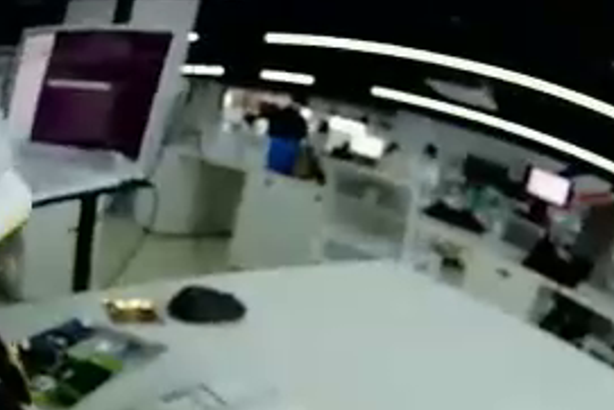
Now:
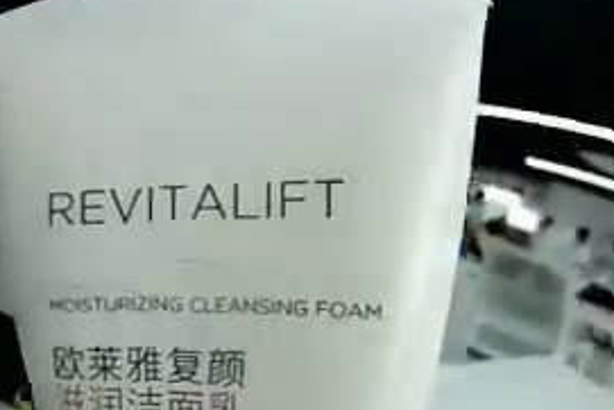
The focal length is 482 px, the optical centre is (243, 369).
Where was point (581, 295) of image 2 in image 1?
[426, 211]
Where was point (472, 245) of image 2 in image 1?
[315, 170]
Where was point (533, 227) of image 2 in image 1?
[378, 153]
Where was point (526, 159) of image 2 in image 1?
[371, 88]
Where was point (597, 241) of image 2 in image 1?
[446, 166]
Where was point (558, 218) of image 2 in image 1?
[404, 144]
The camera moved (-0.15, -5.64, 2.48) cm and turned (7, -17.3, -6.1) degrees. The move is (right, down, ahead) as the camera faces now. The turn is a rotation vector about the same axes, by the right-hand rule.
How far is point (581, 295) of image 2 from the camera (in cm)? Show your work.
Same point in image 1: (426, 211)
Lens distortion: too large to triangulate
Depth ≈ 243.7 cm
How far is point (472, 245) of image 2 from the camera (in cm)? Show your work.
Same point in image 1: (315, 170)
Lens distortion: too large to triangulate
Depth ≈ 263.5 cm
